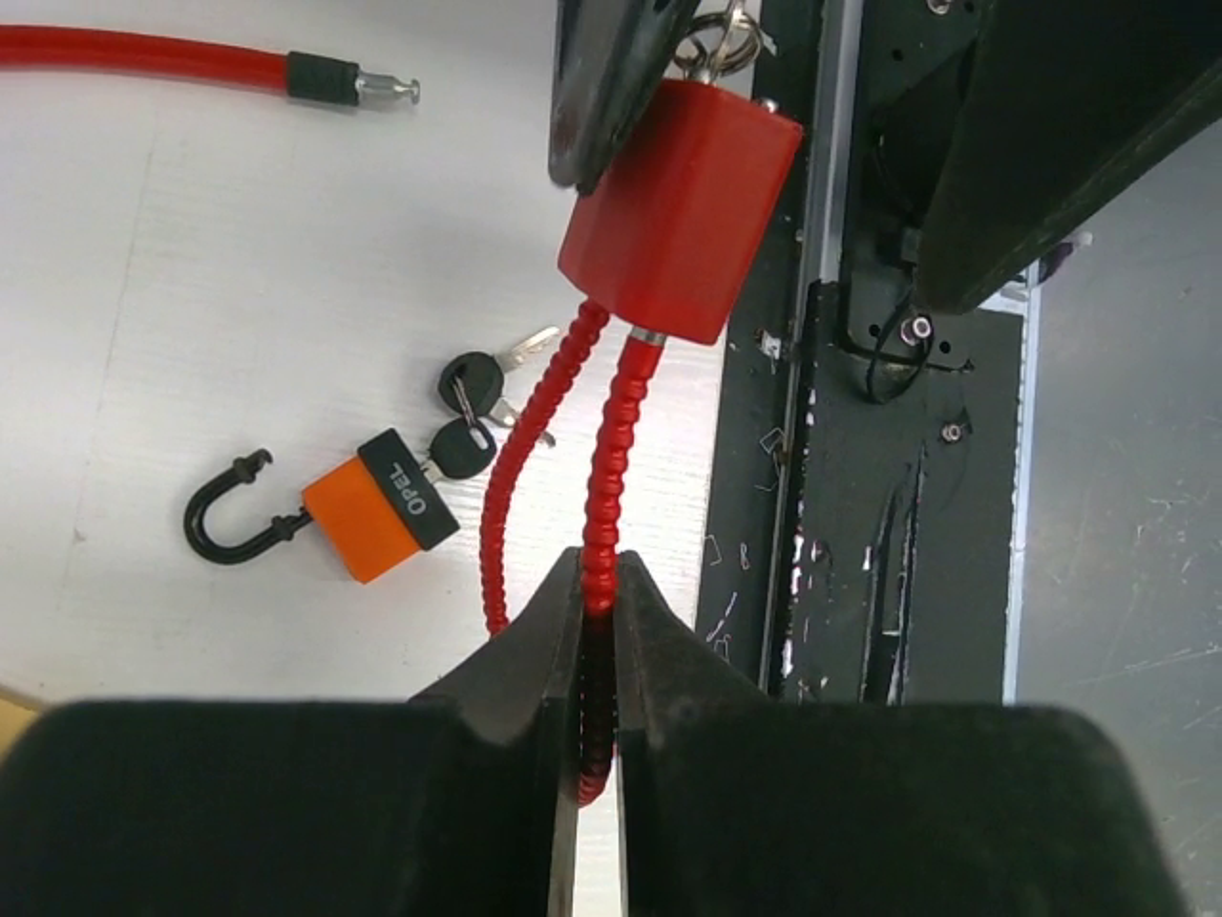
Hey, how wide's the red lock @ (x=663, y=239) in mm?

The real-world width of the red lock @ (x=663, y=239) is close to 22 millimetres.

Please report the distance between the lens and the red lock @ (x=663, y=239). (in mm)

The camera is separated from the red lock @ (x=663, y=239) by 92 millimetres.

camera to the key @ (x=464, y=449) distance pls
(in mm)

The key @ (x=464, y=449) appears at a camera distance of 284 millimetres.

